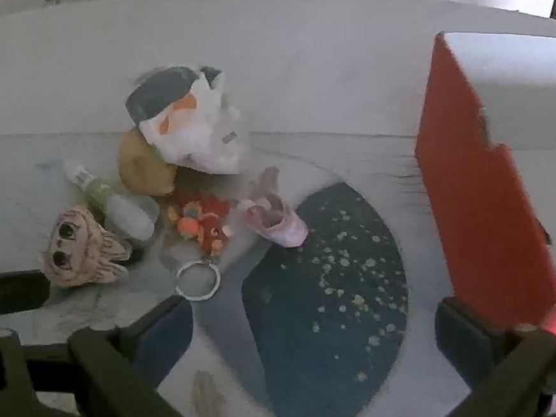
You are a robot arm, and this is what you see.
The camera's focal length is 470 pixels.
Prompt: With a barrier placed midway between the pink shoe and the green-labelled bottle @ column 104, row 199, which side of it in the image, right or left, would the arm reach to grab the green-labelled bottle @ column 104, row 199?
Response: Left

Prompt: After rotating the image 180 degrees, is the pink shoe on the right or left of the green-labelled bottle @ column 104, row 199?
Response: Left

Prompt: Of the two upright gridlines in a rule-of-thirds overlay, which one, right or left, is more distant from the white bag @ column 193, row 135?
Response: Right

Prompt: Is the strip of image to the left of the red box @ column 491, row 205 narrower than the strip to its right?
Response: No

